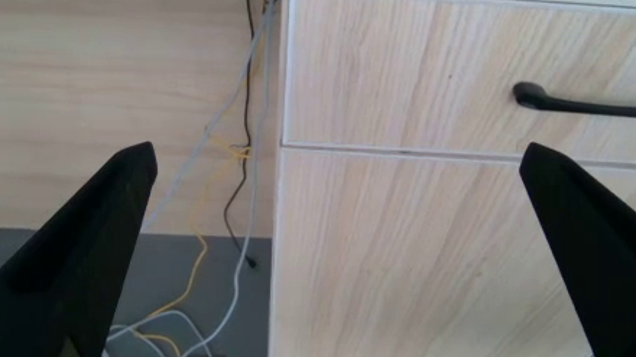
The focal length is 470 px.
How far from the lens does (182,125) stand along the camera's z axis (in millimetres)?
892

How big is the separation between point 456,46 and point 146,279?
94.4 centimetres

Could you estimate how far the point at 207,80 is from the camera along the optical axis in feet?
2.690

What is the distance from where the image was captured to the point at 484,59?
27.5 centimetres

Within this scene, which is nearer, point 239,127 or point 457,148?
point 457,148

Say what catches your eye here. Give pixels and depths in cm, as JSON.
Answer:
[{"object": "drawer fronts", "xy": [453, 67], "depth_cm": 27.8}]

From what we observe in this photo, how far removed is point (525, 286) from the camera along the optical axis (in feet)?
1.485

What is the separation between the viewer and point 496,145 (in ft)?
1.059

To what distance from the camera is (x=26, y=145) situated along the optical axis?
926 mm

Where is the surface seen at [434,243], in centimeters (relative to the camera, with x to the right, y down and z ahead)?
(9.8, 5.5, 40.3)

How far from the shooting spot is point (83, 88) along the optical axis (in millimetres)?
835

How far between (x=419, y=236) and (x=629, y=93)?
178 millimetres

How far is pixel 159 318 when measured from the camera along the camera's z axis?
992 mm

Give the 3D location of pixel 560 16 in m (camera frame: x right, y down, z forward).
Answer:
(0.128, -0.085, 0.256)

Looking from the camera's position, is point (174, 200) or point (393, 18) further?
point (174, 200)

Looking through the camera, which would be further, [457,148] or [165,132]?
[165,132]

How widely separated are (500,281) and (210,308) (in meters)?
0.712

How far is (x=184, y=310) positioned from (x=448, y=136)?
839mm
